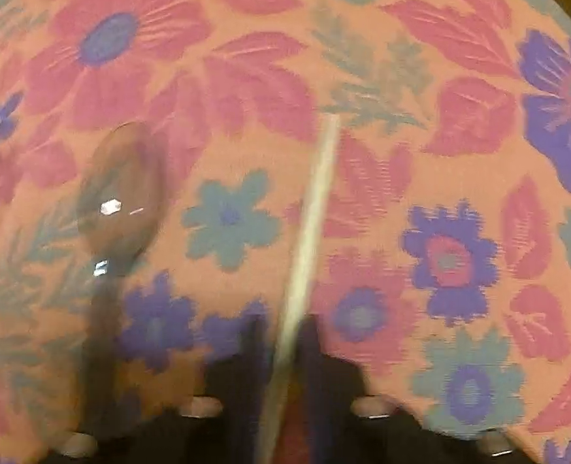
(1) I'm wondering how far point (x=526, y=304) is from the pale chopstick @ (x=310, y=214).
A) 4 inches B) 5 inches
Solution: A
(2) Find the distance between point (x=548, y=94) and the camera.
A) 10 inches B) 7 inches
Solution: B
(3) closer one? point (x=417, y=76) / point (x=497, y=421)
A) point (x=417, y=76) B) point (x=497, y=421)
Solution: B
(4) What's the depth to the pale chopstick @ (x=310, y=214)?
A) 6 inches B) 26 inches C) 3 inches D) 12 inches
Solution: A
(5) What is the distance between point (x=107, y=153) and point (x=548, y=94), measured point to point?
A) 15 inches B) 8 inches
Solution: B
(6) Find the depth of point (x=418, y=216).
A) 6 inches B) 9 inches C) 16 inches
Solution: A
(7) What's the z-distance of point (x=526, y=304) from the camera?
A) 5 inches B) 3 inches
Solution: A
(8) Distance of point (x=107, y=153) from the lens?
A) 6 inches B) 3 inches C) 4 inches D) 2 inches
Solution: A
